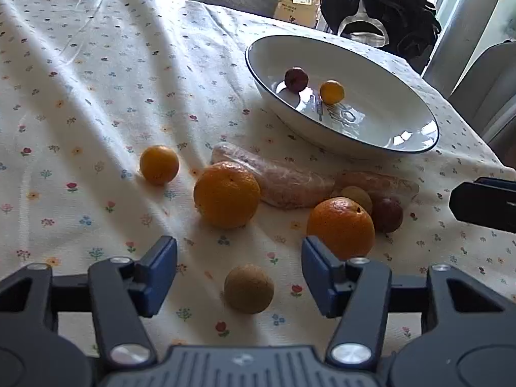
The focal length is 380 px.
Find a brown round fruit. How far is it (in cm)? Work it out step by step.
Position in the image: (249, 288)
Endpoints: (224, 281), (273, 298)
Size in pixels = sqrt((273 - 224)**2 + (298 - 281)**2) = 52 px
Physical size ~ 2.6 cm
Depth = focal length * physical size / size in pixels = 380 * 2.6 / 52 = 19.0 cm
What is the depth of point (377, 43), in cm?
122.4
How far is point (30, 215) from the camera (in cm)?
19.5
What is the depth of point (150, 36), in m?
0.407
